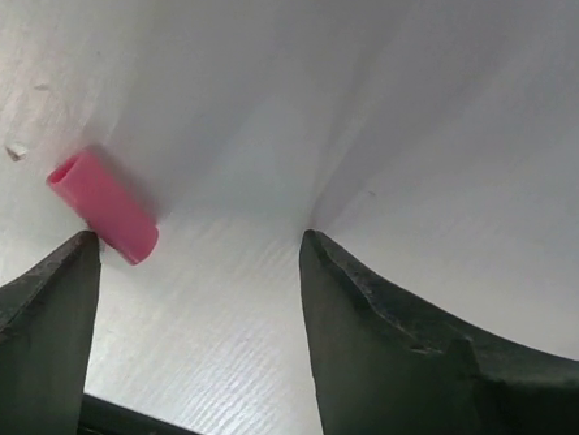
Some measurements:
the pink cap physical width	1.3 centimeters
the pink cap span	3.3 centimeters
